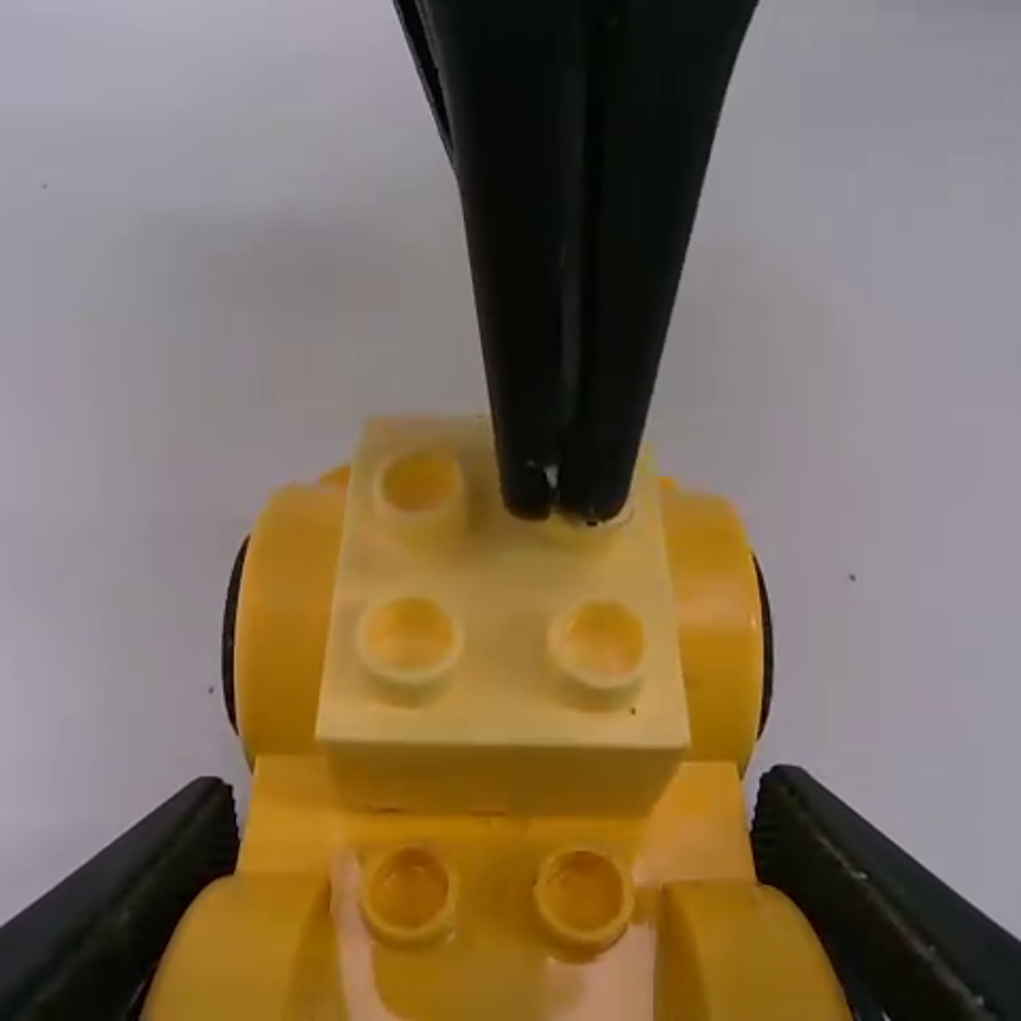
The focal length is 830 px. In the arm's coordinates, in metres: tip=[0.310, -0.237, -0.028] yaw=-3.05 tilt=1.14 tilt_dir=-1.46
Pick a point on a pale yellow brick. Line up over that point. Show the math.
Pale yellow brick: at (505, 668)
Going straight down, the gripper lands at: (494, 819)
Error right in the picture ≈ 0.002 m
Error up in the picture ≈ 0.002 m
Picture right, in the arm's axes = (cos(yaw), sin(yaw)) = (cos(-3.05), sin(-3.05)) = (-0.996, -0.091)
Picture up, in the arm's axes = (-sin(yaw), cos(yaw)) = (0.091, -0.996)
Move = error right · picture right + error up · picture up = 0.002 · (-0.996, -0.091) + 0.002 · (0.091, -0.996) = (-0.002, -0.002) m
Goal = tip + move = (0.310, -0.237) + (-0.002, -0.002) = (0.308, -0.239) m
Length of the move = √((-0.002)² + (-0.002)²) = 0.003 m
Lined up already (within 0.02 m)? 0.003 < 0.02, so yes
